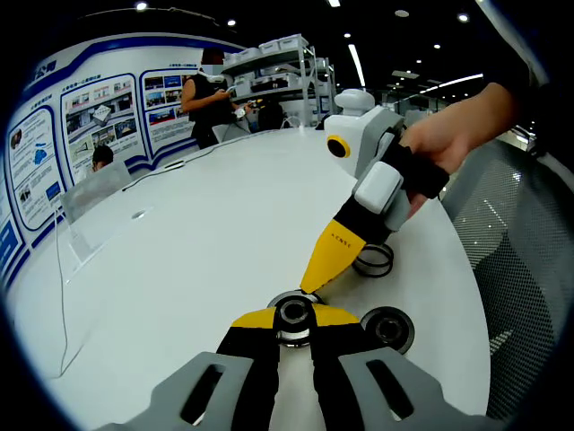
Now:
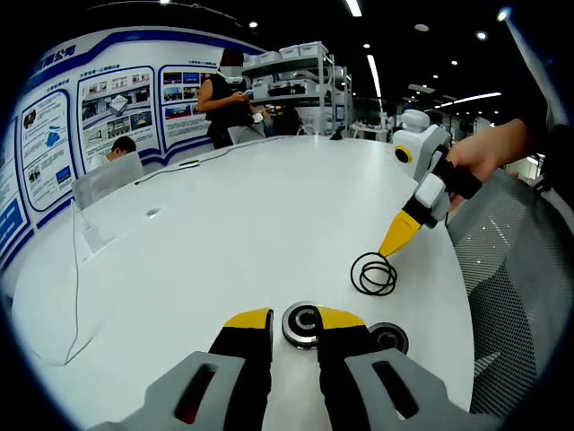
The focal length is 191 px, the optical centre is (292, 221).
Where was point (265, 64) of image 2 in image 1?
[246, 61]
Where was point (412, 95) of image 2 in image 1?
[396, 82]
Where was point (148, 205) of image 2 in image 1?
[135, 209]
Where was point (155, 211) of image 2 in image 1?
[141, 212]
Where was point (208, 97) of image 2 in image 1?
[191, 97]
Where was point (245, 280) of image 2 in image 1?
[229, 273]
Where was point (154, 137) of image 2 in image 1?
[140, 144]
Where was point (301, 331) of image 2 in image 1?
[288, 325]
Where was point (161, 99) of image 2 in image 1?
[144, 105]
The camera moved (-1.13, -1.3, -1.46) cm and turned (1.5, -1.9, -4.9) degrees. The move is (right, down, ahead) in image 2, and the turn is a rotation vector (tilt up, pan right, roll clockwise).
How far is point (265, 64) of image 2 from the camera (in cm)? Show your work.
Match in image 1: (246, 61)
Lens distortion: too large to triangulate
Depth by eye ≈ 180.9 cm
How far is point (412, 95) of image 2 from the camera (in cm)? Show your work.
Match in image 1: (396, 82)
Lens distortion: too large to triangulate
Depth by eye ≈ 414.1 cm
